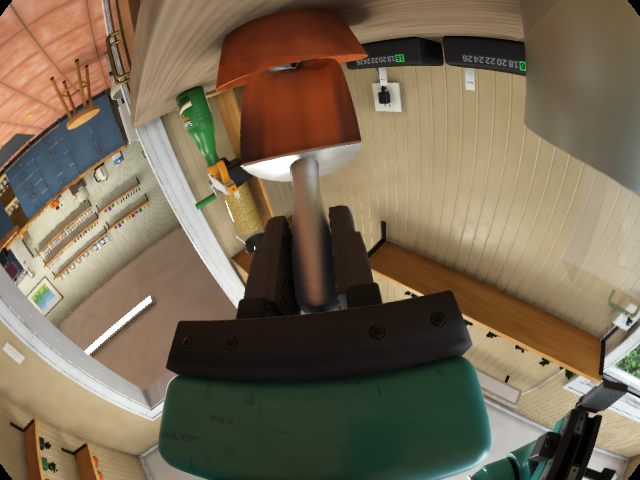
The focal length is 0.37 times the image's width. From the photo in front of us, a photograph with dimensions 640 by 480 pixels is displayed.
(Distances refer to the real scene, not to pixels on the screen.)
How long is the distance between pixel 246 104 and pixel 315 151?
75mm

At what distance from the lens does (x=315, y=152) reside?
126 millimetres

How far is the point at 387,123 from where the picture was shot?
2.001 ft

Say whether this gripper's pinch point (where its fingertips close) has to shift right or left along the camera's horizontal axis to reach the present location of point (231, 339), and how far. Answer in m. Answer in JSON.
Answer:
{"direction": "left", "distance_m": 0.024}

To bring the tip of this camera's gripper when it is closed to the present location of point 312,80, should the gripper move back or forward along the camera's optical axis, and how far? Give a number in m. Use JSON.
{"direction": "forward", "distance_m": 0.042}

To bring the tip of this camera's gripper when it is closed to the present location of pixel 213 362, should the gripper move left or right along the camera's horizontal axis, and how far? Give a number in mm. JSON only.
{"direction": "left", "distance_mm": 29}

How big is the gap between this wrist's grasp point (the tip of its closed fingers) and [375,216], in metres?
0.786

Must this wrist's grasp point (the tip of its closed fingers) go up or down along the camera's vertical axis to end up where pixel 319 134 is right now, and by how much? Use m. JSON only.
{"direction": "up", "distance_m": 0.074}

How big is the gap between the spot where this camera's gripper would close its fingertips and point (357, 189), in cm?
77.5

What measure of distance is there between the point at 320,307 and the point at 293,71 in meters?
0.212

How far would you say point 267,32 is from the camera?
103 millimetres

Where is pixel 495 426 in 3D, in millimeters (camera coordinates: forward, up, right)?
(791, -1101, 1036)

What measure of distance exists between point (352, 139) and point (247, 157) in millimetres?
66

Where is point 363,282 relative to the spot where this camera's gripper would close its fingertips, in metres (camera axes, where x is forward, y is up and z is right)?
(-0.052, -0.016, 0.018)

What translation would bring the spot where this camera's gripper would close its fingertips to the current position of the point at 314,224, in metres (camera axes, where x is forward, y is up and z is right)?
(-0.017, 0.006, 0.001)

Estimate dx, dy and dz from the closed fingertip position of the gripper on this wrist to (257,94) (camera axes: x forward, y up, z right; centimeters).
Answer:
(3.0, 11.7, -4.7)

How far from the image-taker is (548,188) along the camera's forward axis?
1.177 ft

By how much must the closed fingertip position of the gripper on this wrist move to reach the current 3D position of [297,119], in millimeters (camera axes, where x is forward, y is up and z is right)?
(36, 93, -14)

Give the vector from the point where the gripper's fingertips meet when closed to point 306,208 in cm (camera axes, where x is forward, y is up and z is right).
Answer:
(-1.3, 1.5, -0.3)

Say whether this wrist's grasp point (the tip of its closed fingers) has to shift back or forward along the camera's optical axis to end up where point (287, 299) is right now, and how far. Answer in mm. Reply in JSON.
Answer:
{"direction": "back", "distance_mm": 33}
